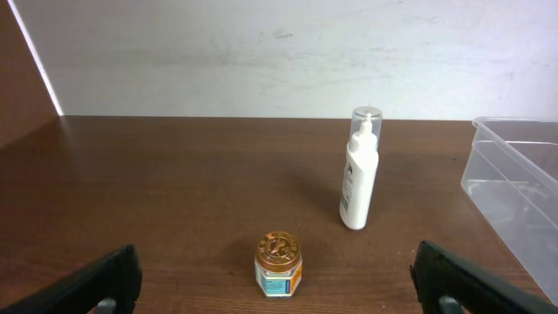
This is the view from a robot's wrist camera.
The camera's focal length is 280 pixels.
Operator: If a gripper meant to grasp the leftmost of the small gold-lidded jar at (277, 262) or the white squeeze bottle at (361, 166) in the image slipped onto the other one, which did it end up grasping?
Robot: The white squeeze bottle
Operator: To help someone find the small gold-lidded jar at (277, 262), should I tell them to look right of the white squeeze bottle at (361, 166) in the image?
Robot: No
